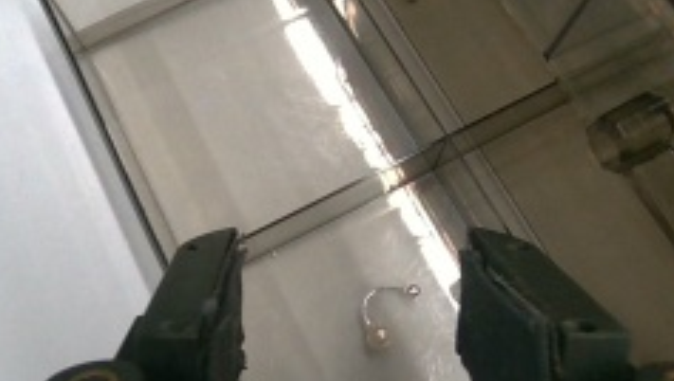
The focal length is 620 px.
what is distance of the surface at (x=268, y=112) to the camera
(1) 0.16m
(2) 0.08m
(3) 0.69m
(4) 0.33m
(1)
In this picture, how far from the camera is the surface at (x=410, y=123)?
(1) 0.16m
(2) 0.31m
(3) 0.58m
(1)
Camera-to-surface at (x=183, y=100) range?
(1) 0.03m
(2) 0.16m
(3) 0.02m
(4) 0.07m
(2)
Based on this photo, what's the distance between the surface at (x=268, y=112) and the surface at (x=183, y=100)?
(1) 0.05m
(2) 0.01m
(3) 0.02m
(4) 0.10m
(3)
